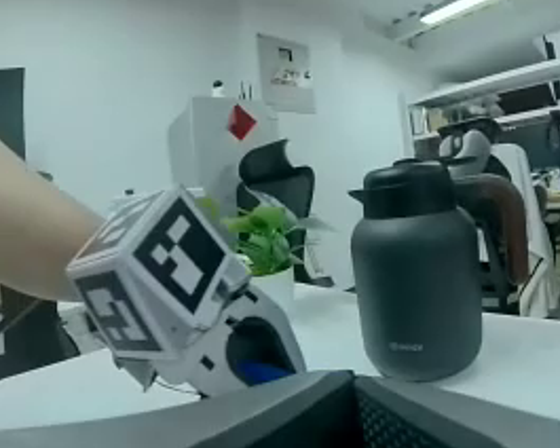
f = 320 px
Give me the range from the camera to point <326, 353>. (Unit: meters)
0.39 metres
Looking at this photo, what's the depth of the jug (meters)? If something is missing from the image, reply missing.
0.26 metres
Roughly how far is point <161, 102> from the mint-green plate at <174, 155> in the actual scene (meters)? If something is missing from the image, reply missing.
missing
